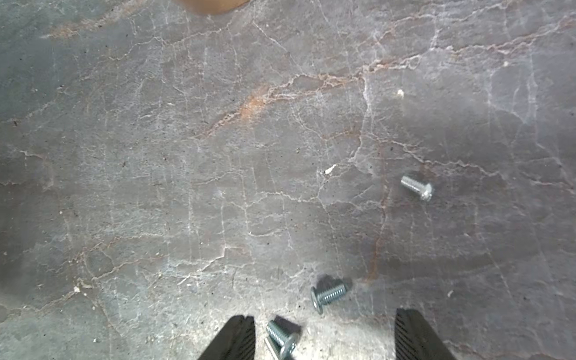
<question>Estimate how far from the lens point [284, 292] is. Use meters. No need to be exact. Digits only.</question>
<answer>0.15</answer>
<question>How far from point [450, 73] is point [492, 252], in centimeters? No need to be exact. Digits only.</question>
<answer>8</answer>
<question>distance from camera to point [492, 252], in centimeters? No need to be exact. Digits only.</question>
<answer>12</answer>
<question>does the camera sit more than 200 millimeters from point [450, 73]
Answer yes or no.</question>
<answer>No</answer>
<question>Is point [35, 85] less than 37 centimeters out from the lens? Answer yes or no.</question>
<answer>Yes</answer>
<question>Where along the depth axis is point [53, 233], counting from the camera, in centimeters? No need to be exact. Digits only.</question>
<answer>22</answer>
